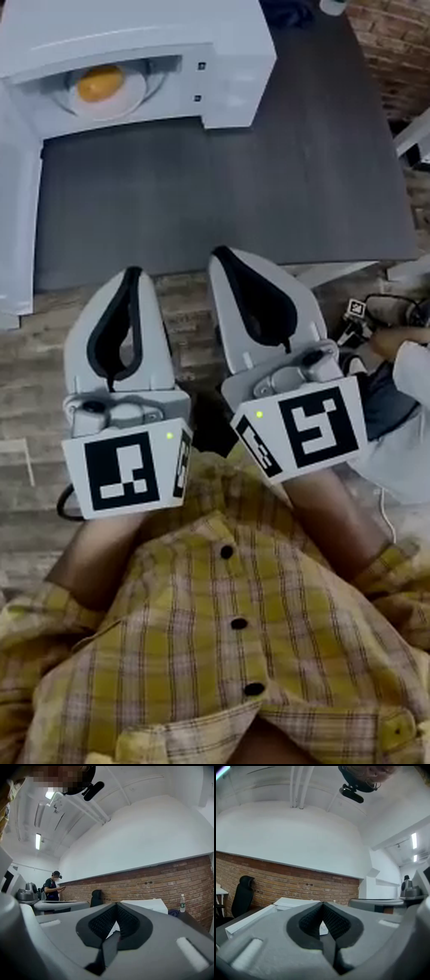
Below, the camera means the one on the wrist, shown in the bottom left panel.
Operator: Depth of pixel column 116, row 880 from the viewer, in m?
Robot: 1.13
Operator: Depth of pixel column 113, row 886 from the viewer, in m?
Robot: 1.15
Operator: Depth of pixel column 72, row 844 from the viewer, in m?
Robot: 2.59
Operator: Depth of pixel column 72, row 871 from the viewer, in m?
Robot: 2.09
Operator: Depth of pixel column 67, row 865 from the viewer, in m?
Robot: 2.47
